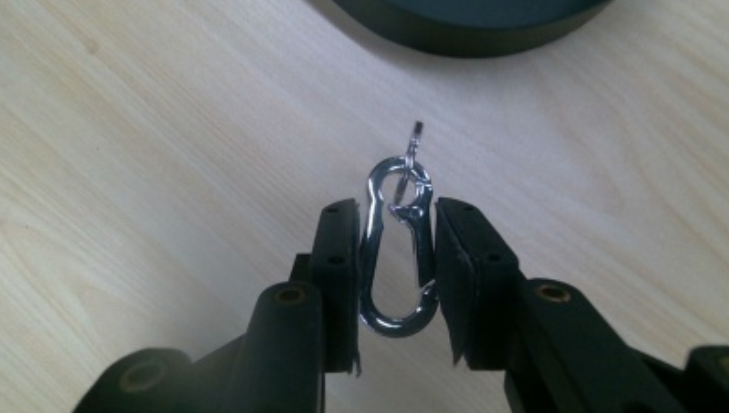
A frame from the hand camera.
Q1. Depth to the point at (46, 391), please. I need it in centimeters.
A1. About 16.4 centimetres.

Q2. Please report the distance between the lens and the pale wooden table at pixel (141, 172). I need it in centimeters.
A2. Roughly 16.2 centimetres.

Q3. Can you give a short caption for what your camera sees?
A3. Robot gripper around a metal carabiner

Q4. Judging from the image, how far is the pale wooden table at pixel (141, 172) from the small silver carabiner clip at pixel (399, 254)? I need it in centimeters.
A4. Just about 11.0 centimetres.

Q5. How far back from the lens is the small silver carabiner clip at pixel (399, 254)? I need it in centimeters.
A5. Around 15.8 centimetres.

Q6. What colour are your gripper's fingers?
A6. Black

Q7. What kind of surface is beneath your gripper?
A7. Pale wood-grain surface

